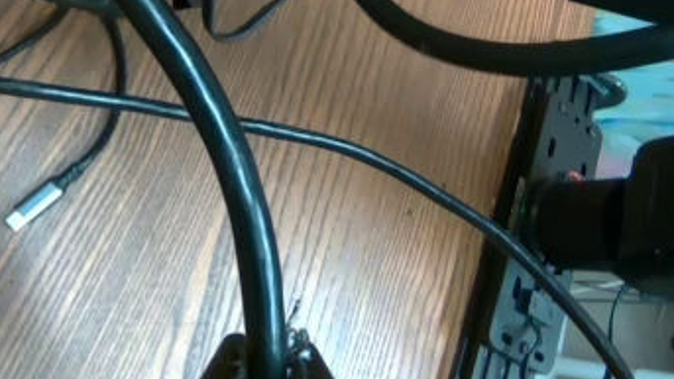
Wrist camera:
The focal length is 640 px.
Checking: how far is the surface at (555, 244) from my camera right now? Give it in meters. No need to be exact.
~0.45 m

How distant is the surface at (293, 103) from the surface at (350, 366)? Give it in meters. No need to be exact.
~0.17 m

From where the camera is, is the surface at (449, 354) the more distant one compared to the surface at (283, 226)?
Yep

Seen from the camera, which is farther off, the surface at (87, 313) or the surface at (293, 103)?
The surface at (293, 103)

